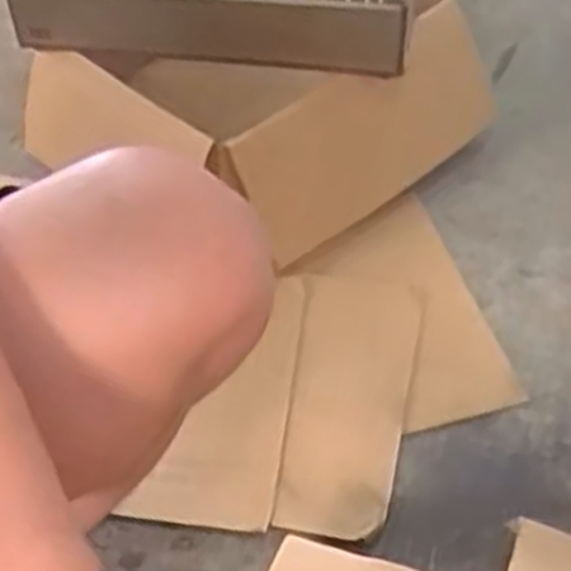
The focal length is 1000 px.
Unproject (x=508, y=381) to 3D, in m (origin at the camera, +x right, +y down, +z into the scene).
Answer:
(0.190, 0.082, 0.884)

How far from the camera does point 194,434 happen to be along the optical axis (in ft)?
2.733

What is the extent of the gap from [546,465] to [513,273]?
0.208 m

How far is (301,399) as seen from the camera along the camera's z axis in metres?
0.861

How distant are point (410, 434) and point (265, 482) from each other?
12.8cm

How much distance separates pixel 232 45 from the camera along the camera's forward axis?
3.158ft

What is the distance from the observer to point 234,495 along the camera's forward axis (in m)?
0.802

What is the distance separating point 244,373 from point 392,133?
0.294 m

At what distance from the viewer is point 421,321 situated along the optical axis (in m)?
0.940

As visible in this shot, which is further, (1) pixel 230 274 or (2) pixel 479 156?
(2) pixel 479 156

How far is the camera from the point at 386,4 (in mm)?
904

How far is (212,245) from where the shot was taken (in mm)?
427

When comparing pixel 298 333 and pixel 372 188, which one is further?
pixel 372 188

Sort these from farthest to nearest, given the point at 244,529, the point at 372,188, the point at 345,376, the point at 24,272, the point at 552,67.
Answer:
1. the point at 552,67
2. the point at 372,188
3. the point at 345,376
4. the point at 244,529
5. the point at 24,272

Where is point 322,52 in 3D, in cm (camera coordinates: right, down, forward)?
(3.5, -21.9, 94.5)

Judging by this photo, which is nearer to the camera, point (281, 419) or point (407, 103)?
point (281, 419)

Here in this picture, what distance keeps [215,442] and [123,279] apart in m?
0.433

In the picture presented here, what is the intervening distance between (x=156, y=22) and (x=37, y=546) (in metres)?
0.741

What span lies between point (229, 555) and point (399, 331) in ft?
0.865

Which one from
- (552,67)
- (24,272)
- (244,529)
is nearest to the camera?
(24,272)

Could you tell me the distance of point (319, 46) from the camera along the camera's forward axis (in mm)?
944

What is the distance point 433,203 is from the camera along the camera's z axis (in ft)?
3.418

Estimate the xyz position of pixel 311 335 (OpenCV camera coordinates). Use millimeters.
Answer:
(23, 45, 918)
